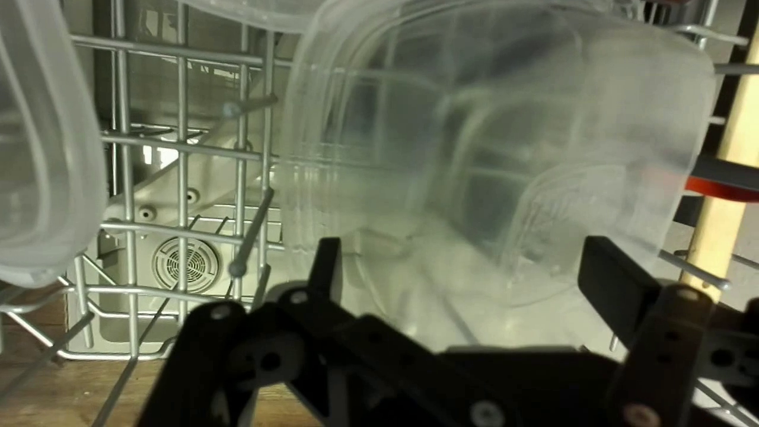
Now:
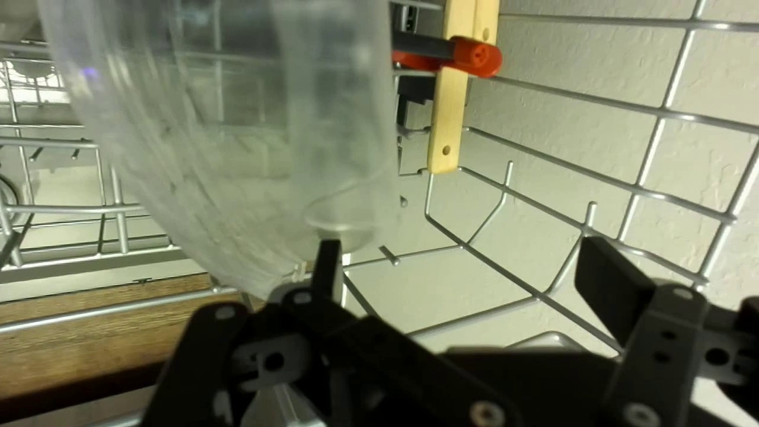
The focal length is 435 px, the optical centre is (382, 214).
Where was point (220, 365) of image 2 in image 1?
on the gripper
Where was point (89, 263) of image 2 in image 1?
hidden
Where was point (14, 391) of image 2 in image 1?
out of view
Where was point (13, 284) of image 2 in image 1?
hidden
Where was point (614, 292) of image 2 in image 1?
on the gripper
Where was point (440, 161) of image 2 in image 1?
hidden
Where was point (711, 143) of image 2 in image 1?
out of view
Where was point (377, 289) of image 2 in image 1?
hidden
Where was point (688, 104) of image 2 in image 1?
out of view
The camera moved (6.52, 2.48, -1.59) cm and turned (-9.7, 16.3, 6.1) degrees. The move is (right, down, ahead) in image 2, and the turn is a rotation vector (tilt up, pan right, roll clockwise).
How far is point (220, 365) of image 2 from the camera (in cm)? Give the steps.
In image 1: it moves with the camera, so can't triangulate
Estimated depth ≈ 8.9 cm
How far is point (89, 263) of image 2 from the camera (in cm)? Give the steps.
In image 1: hidden, so can't triangulate
Estimated depth ≈ 58.5 cm
